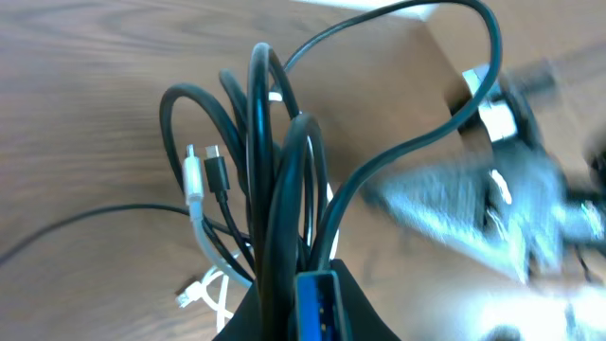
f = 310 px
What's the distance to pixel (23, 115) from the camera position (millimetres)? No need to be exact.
331 mm

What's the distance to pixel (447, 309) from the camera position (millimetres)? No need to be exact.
471 mm

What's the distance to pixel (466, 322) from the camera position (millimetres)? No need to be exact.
476 mm

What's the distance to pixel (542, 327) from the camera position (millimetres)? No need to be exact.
546 mm

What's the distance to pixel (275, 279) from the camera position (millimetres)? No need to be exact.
68 mm

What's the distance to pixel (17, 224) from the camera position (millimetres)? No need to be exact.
289 mm

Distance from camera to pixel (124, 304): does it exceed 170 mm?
yep

